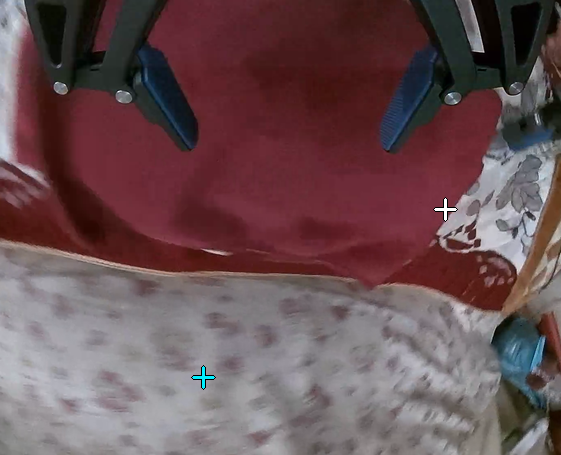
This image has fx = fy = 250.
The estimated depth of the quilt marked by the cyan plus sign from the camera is 248 millimetres.
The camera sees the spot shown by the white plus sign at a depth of 204 millimetres.
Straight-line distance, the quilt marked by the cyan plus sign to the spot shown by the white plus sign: 320 millimetres.
